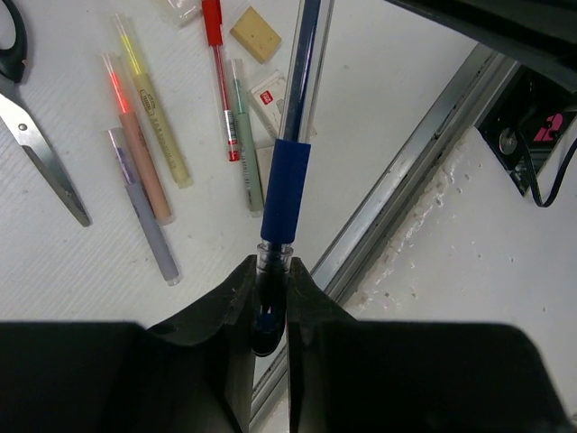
The separation between the fingertips and the yellow marker located at (132, 56) measures 17.7 cm.
Horizontally, the red pen located at (215, 17) is offset from the gripper to the left.
The approach depth from the fingertips to the beige eraser located at (251, 31) is about 18.4 cm.
The lateral move that lines the hand up with the beige eraser located at (251, 31) is 2.0 cm left.
The approach depth from the fingertips to the red pen located at (215, 17) is about 18.3 cm.
